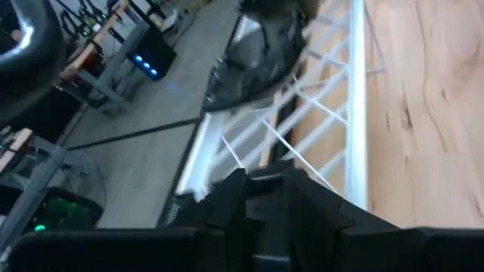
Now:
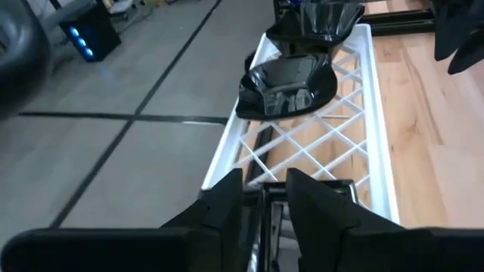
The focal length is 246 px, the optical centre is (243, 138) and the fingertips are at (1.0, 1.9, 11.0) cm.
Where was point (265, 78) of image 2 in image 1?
[229, 59]
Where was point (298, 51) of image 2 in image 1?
[273, 16]
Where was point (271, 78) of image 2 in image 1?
[239, 56]
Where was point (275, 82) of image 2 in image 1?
[246, 60]
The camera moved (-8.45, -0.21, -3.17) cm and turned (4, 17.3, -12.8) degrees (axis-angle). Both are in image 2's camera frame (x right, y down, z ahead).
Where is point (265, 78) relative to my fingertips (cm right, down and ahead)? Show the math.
Match in image 1: (229, 59)
Lens distortion: small
Without the rotation = (229, 59) rotated by (-4, -17.3, 12.8) degrees = (170, 64)
Shift in x = 170 − 265 = -95 px
Pixels from centre = 170 − 243 = -73 px
Depth = (focal length × move right − pixels from centre × move ahead) / shift = (246 × (-8.45) − (-73) × (-3.17)) / (-95) = (-2078.7 − 231.41) / (-95) = -2310.11 / (-95) = 24.3 cm
Right of the camera = (x − centre x) × depth / focal length = (265 − 243) × 24.3 / 246 = 2.2 cm
Down from the camera = (y − centre y) × depth / focal length = (78 − 138) × 24.3 / 246 = -5.9 cm
From the fingertips = (right, down, depth) − fingertips = (2.2, -5.9, 24.3) − (1.0, 1.9, 11.0) = (1.2, -7.8, 13.3) cm
Would closing now pinch that exact spot? no
